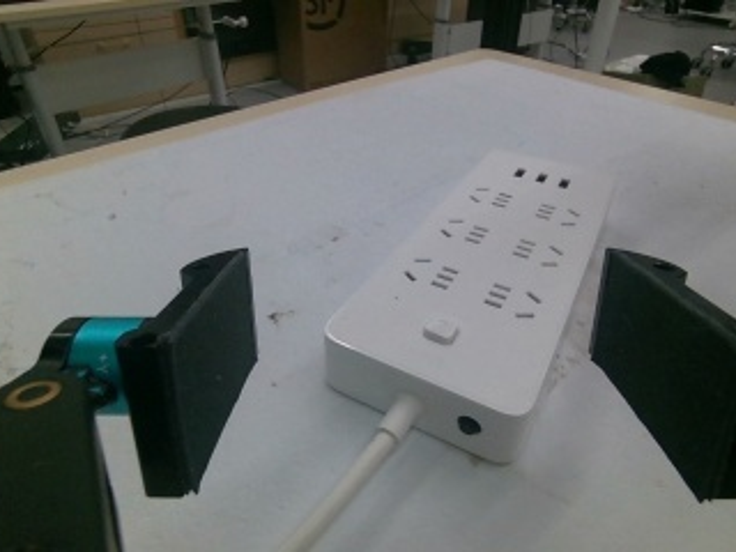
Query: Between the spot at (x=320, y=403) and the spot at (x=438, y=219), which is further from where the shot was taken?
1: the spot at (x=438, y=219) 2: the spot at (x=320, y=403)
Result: 1
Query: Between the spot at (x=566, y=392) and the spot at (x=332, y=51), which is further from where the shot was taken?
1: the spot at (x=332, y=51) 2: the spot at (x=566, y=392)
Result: 1
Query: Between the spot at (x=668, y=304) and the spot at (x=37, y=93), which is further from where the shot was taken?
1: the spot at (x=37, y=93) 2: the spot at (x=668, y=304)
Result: 1
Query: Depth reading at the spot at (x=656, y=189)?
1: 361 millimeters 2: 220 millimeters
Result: 1
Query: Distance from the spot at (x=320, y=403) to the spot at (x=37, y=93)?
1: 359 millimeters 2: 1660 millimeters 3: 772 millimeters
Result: 2
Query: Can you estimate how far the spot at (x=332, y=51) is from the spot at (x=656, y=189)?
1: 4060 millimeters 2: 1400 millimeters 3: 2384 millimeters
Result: 3
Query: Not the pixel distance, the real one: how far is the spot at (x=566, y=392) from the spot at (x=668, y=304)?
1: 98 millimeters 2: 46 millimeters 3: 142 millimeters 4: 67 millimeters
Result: 3
